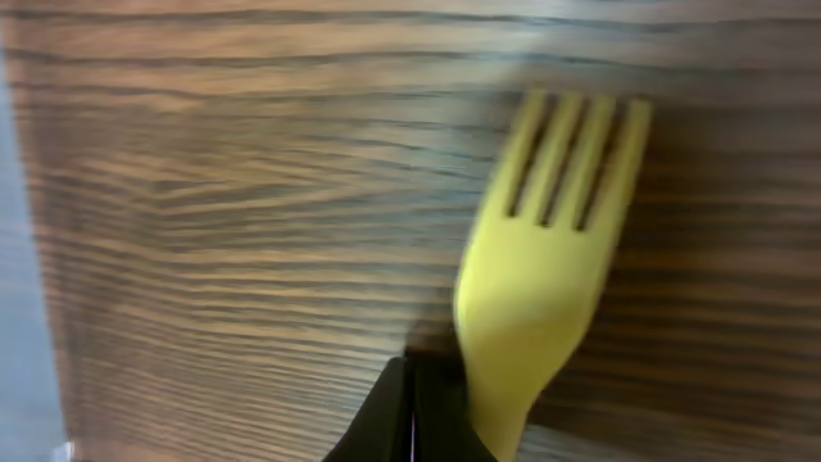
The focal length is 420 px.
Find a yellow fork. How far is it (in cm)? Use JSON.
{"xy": [548, 222], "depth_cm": 7.9}
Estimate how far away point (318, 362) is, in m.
0.11
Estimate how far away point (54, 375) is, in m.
0.14
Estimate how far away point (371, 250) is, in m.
0.09
